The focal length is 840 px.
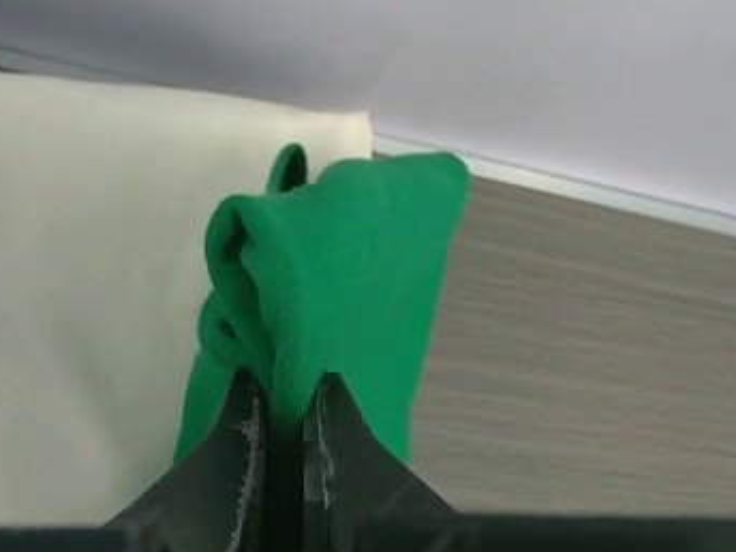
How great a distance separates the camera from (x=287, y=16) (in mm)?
386

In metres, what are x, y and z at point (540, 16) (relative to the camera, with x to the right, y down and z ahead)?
(0.074, -0.112, 0.366)

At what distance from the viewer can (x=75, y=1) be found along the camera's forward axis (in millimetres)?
391

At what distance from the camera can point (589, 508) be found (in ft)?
1.543

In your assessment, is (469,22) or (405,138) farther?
(405,138)

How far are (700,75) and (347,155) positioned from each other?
0.552 feet

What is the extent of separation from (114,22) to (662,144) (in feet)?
0.976

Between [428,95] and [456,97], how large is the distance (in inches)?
0.57

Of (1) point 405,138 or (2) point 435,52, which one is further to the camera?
(1) point 405,138

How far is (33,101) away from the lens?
13.50 inches

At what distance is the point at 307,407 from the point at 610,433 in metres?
0.400

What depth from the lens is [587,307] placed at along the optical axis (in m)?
0.497

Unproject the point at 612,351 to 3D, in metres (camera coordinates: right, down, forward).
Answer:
(0.141, 0.044, 0.495)

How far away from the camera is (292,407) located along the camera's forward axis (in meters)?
0.116

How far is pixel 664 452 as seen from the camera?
491mm

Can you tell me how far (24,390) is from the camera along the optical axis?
320 millimetres
